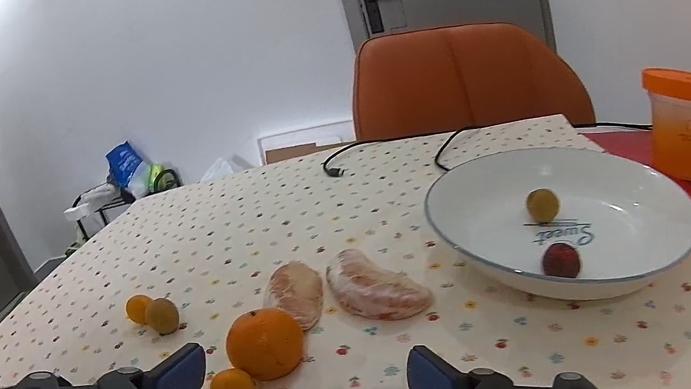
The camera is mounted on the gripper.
Input: How wide does the orange @ (265, 341) measure? Use mm.
Output: 43
Input: Give the depth of the orange @ (265, 341) relative to the camera. Use mm.
Output: 209
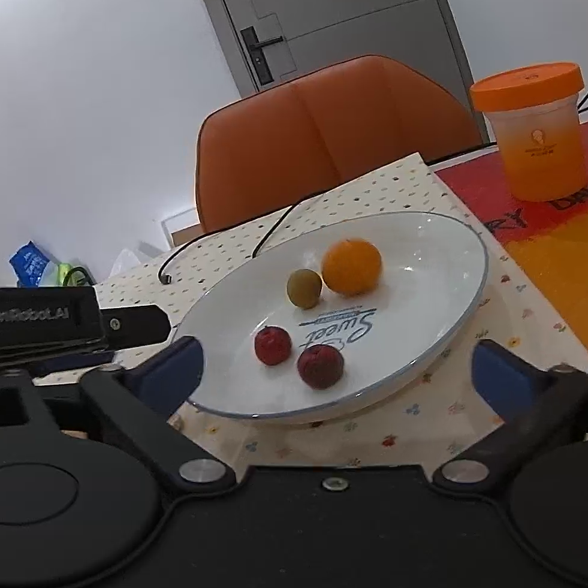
Input: How wide does the dark red fruit @ (320, 365) measure? Use mm.
Output: 26
Input: Give the depth of the orange relative to the camera. Use mm.
Output: 314
